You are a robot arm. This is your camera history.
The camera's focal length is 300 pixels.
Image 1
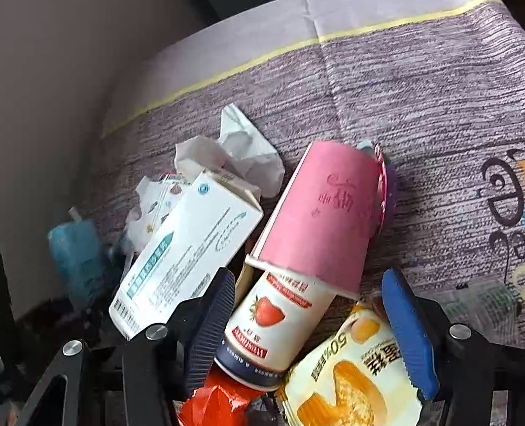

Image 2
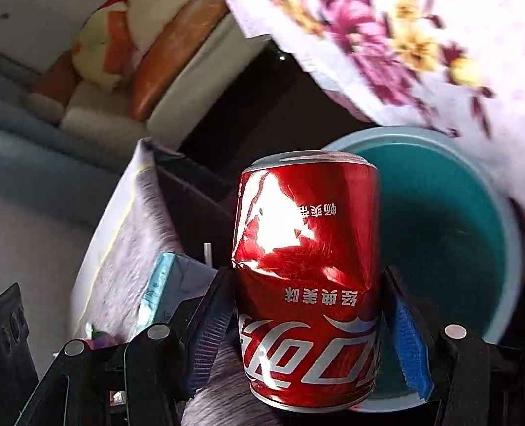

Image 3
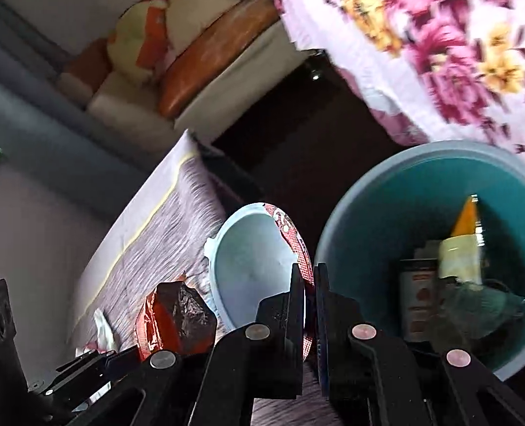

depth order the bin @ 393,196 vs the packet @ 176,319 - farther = the bin
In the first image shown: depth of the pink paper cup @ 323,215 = 164 mm
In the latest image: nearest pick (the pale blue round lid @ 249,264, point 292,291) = point 292,291
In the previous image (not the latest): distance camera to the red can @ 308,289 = 95 mm
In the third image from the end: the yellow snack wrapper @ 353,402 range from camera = 132 mm
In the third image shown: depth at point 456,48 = 180 mm
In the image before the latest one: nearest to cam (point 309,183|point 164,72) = point 309,183
